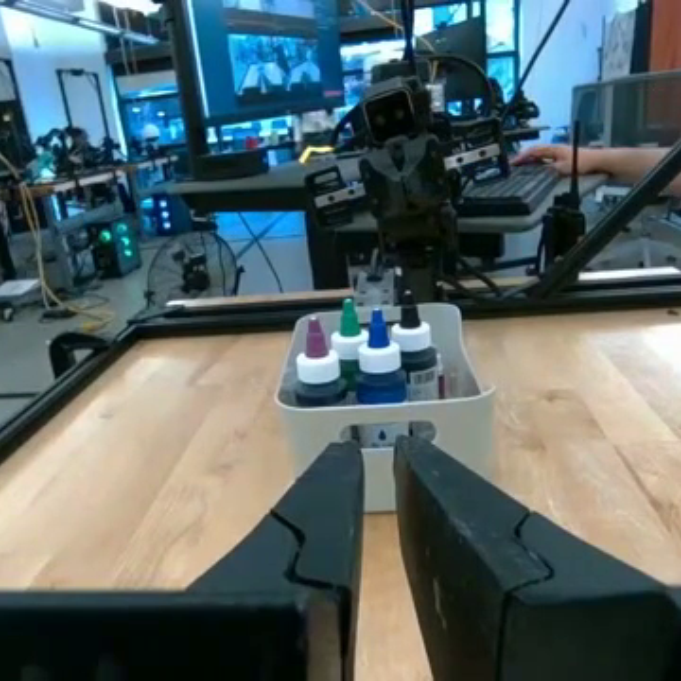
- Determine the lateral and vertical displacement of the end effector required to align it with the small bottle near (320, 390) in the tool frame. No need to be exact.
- left 1cm; down 10cm
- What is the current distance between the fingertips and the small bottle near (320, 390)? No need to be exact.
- about 28cm
